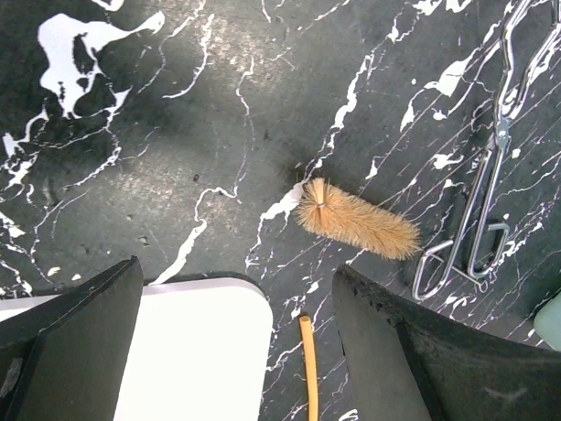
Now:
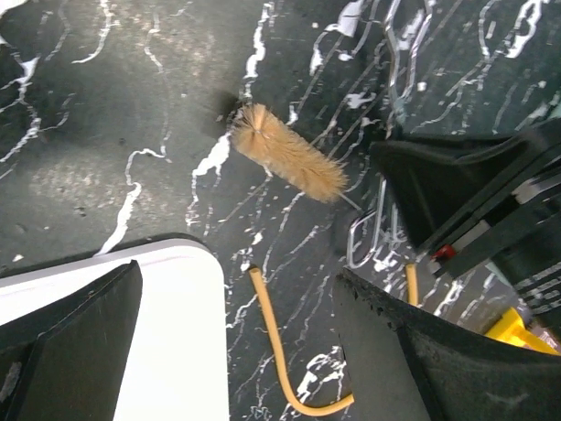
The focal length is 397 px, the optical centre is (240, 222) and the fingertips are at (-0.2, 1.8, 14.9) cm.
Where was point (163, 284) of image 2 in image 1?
[211, 321]
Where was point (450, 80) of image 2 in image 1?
[549, 149]
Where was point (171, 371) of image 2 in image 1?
[203, 405]
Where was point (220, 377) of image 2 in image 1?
[249, 417]
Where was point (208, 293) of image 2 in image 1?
[254, 335]
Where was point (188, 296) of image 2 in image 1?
[233, 335]
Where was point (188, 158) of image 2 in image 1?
[258, 201]
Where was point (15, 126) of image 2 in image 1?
[96, 153]
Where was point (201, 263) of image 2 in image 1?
[253, 304]
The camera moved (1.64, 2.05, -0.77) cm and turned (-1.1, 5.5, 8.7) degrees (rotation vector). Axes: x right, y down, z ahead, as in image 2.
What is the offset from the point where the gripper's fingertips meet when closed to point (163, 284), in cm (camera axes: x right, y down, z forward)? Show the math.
Match in image 1: (211, 321)
Lens distortion: small
Without the rotation = (211, 321) rotated by (1.1, -5.5, -8.7) degrees = (188, 320)
Shift in y = 320 - 284 = 36 px
Pixels from centre = 320 - 222 = 98 px
Depth = (focal length * move down - pixels from centre * move ahead) / shift = (397 * 2.05 - 98 * (-0.77)) / 36 = (813.85 - (-75.46)) / 36 = 889.31 / 36 = 24.7 cm
Right of the camera = (x - centre x) * depth / focal length = (163 - 240) * 24.7 / 397 = -4.8 cm
Down from the camera = (y - centre y) * depth / focal length = (284 - 222) * 24.7 / 397 = 3.9 cm
Offset = (right, down, depth) - fingertips = (-4.8, 3.9, 24.7) - (-0.2, 1.8, 14.9) = (-4.6, 2.1, 9.8) cm
Between the fingers? no
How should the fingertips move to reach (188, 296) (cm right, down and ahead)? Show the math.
Match in image 1: (233, 335)
Lens distortion: small
Without the rotation = (233, 335) rotated by (1.1, -5.5, -8.7) degrees = (212, 330)
Shift in y = 330 - 296 = 34 px
Pixels from centre = 330 - 222 = 108 px
Depth = (focal length * move down - pixels from centre * move ahead) / shift = (397 * 2.05 - 108 * (-0.77)) / 34 = (813.85 - (-83.16)) / 34 = 897.01 / 34 = 26.4 cm
Right of the camera = (x - centre x) * depth / focal length = (188 - 240) * 26.4 / 397 = -3.5 cm
Down from the camera = (y - centre y) * depth / focal length = (296 - 222) * 26.4 / 397 = 4.9 cm
Offset = (right, down, depth) - fingertips = (-3.5, 4.9, 26.4) - (-0.2, 1.8, 14.9) = (-3.3, 3.1, 11.5) cm
Between the fingers? no
